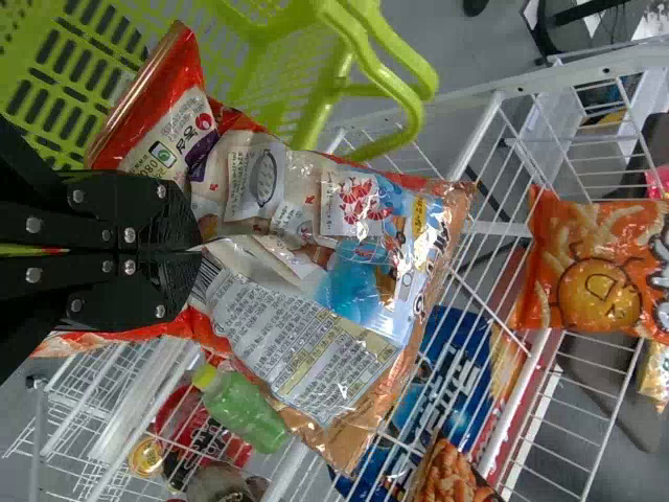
In camera coordinates, point <102, 404> has a depth of thirty-six inches.
From where the picture was taken, point <439, 323> is about twenty inches away.
Point <236, 451> is farther from the camera than point <515, 355> by five inches.
The depth of point <608, 302> is sixteen inches.
